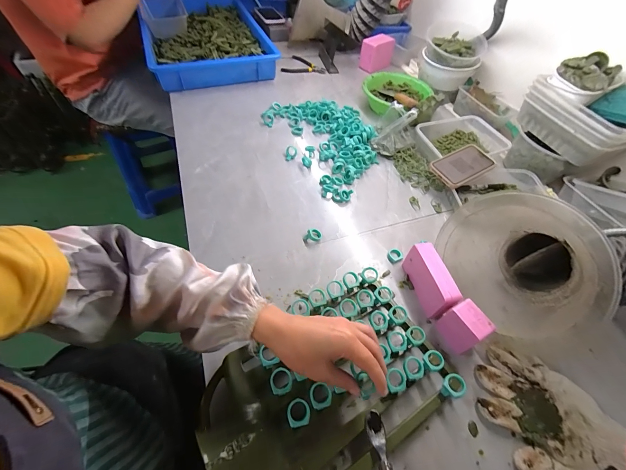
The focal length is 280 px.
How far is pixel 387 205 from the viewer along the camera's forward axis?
2.071 feet

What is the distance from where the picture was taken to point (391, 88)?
0.875 meters

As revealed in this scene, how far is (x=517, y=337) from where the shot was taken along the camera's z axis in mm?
396

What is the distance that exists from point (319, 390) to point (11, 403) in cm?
29.4

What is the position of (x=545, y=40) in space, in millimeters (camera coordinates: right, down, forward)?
(636, -534, 776)

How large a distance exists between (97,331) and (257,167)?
46.7cm

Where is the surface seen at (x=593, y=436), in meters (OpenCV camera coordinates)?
(0.375, 0.268, 0.377)

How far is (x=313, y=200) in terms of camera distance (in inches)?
24.56

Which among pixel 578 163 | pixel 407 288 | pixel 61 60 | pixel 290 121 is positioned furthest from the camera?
pixel 61 60

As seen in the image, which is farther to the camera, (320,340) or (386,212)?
(386,212)

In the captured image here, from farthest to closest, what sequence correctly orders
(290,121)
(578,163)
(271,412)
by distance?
(290,121) → (578,163) → (271,412)

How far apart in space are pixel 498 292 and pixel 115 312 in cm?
55.0

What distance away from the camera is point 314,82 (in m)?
0.954

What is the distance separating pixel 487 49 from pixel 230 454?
111.5cm

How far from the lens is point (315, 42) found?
1082 millimetres

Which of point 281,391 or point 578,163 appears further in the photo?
point 578,163

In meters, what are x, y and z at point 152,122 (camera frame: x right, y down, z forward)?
(-0.628, -0.439, 1.107)

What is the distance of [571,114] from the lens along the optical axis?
22.89 inches

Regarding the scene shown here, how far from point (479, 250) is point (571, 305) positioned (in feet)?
0.460

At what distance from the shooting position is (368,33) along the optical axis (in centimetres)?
102.6

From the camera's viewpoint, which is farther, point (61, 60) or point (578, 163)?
point (61, 60)

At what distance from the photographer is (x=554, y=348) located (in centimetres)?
45.2

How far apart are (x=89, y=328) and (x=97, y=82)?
111.3cm
